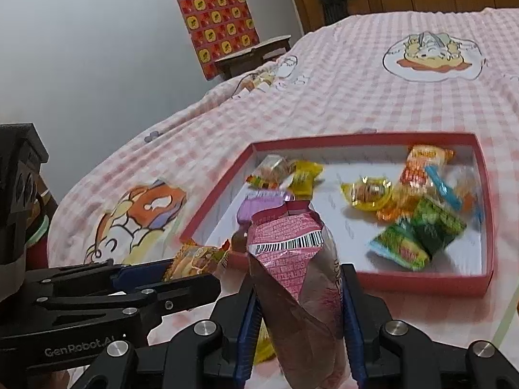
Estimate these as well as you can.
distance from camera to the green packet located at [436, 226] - 0.197 metres
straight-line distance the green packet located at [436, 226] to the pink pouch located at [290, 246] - 0.143 metres
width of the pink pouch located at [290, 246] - 0.026 metres
